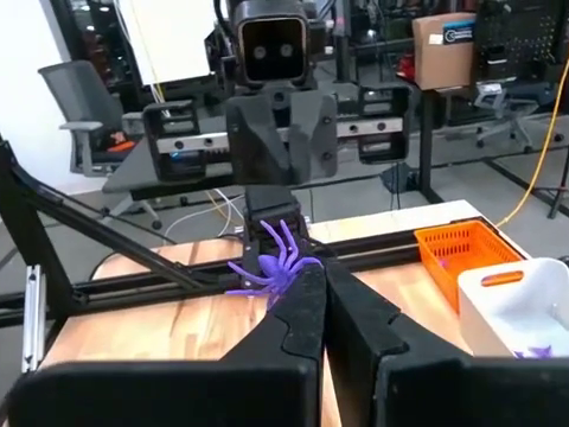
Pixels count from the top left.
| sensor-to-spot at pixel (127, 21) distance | 263.7 cm |
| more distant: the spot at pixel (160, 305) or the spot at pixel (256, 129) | The spot at pixel (160, 305) |
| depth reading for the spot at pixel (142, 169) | 107.8 cm |
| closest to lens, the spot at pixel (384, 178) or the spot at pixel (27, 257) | The spot at pixel (27, 257) |
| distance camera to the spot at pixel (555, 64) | 194.5 cm |
